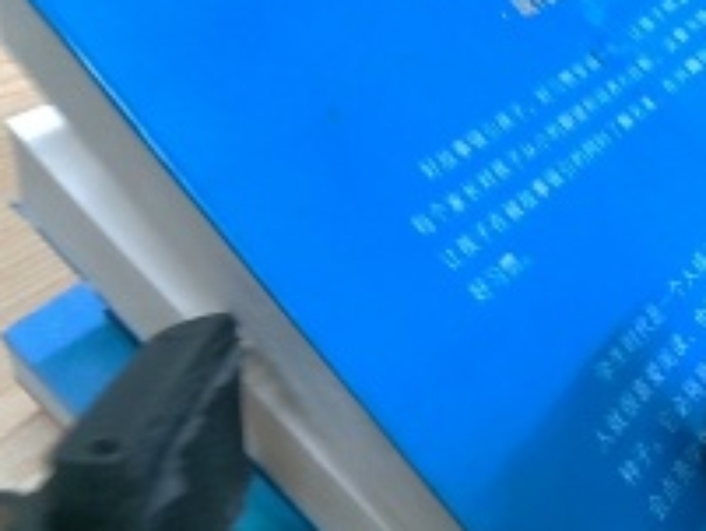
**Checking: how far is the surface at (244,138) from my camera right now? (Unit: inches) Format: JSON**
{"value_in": 4.1}

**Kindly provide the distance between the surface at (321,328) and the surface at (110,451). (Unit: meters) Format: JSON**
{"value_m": 0.036}

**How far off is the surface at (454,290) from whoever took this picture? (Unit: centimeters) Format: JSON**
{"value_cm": 10.3}

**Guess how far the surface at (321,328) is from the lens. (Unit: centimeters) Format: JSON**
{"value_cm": 9.7}

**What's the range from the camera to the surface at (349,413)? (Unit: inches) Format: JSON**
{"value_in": 3.9}

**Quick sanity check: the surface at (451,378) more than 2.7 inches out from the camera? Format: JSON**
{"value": true}

